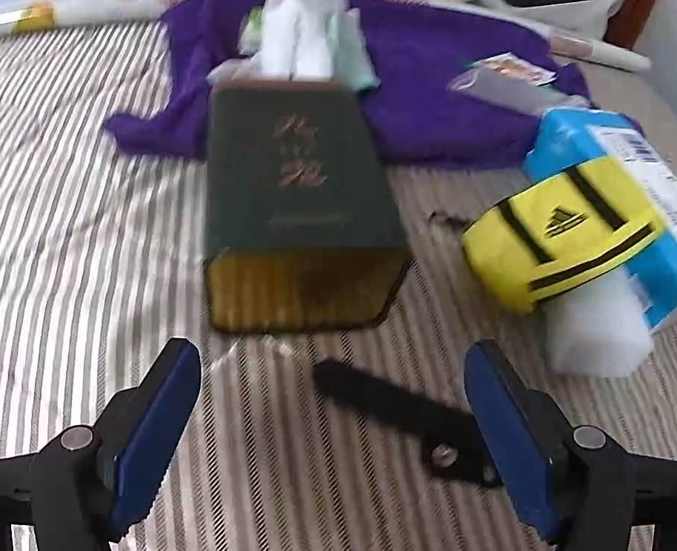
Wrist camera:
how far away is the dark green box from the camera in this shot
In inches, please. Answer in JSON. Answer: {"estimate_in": 6.8}
